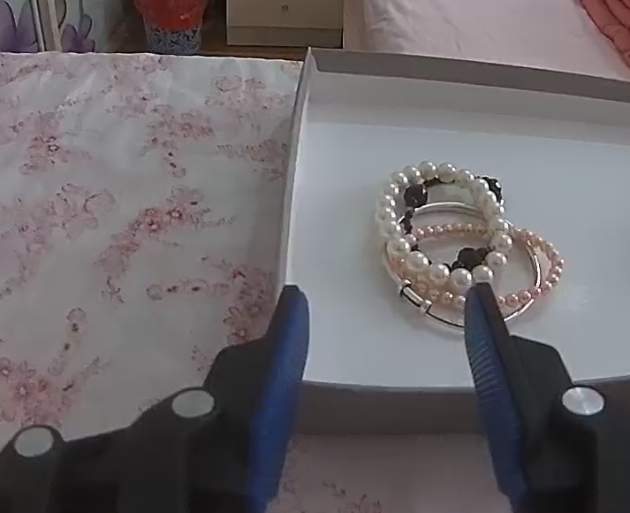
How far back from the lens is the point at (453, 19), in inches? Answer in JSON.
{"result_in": 45.1}
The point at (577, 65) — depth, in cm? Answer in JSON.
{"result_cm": 104.3}
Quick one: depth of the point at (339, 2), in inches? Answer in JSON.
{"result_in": 68.7}
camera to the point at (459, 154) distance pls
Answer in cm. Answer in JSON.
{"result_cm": 28.3}
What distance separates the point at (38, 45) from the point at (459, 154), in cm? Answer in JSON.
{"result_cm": 144.4}
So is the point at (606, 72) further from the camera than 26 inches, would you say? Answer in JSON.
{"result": true}
